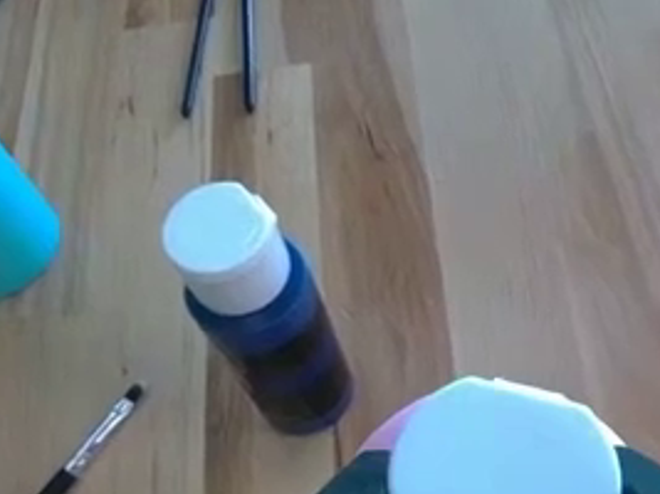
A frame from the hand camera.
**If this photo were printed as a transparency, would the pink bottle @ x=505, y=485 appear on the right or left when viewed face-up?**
right

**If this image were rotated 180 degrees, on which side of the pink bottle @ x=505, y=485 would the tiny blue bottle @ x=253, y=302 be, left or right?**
right

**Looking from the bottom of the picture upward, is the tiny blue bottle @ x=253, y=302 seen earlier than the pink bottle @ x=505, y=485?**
no

